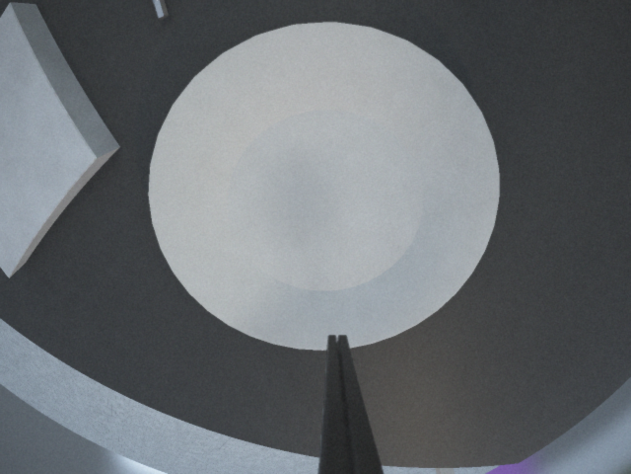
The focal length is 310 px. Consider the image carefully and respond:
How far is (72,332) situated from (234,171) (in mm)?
256

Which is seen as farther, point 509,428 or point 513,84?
point 509,428

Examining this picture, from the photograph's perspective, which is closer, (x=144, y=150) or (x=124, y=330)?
(x=144, y=150)

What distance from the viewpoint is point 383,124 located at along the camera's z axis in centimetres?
15.2

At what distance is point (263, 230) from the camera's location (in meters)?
0.182

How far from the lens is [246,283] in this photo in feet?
0.639

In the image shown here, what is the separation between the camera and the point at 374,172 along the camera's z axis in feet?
0.542

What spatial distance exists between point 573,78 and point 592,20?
0.168ft

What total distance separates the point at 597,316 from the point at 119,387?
0.560m

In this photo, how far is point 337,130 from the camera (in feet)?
0.506

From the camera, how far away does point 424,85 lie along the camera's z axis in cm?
13.2

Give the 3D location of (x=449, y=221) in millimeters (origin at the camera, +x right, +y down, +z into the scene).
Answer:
(80, -9, 173)

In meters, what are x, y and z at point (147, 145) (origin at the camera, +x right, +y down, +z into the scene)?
(-0.099, -0.053, 0.158)

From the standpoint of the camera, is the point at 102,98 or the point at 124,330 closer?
the point at 102,98

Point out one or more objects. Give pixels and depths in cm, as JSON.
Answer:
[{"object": "plate", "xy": [323, 186], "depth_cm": 16.9}, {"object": "box", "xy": [40, 134], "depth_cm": 12.4}]

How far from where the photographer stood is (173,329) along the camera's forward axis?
0.752 ft

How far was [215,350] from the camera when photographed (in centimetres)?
24.0
